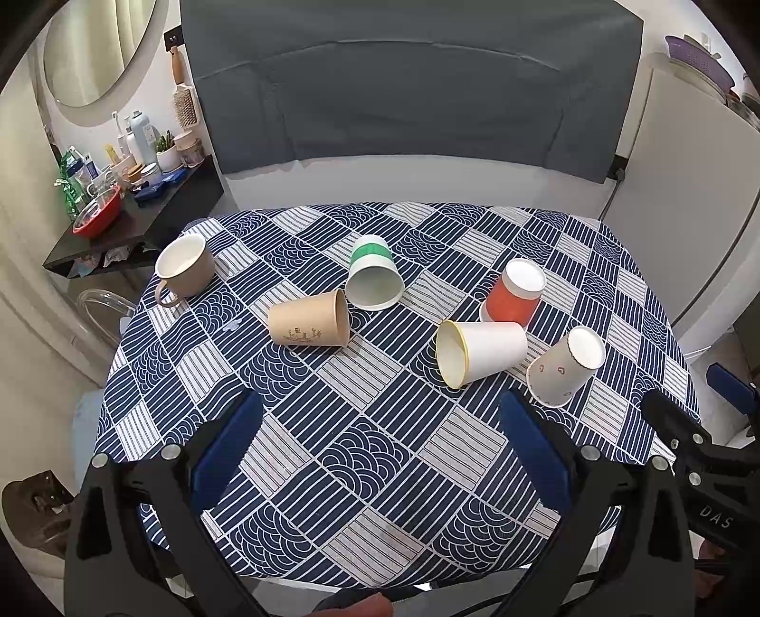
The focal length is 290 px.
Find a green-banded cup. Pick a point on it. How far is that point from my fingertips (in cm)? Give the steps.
Where the fingertips would meet: pixel (378, 385), depth: about 13.1 cm
Green-banded cup: pixel (373, 275), depth: about 36.0 cm
Forward = object depth - fingertip depth = 36.0 - 13.1 = 22.9 cm
Right of the fingertips: about -0.6 cm
Down from the fingertips: about -7.6 cm
Total distance = sqrt(forward^2 + right^2 + down^2) = sqrt(22.9^2 + (-0.6)^2 + (-7.6)^2) = 24.1 cm
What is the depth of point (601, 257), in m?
0.456
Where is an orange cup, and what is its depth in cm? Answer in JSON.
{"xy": [516, 294], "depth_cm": 30.1}
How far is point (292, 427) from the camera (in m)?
0.291
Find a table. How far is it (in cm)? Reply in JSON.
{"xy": [380, 499], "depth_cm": 24.4}
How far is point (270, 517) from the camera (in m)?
0.227
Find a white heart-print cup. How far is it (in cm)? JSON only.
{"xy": [565, 366], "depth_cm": 25.0}
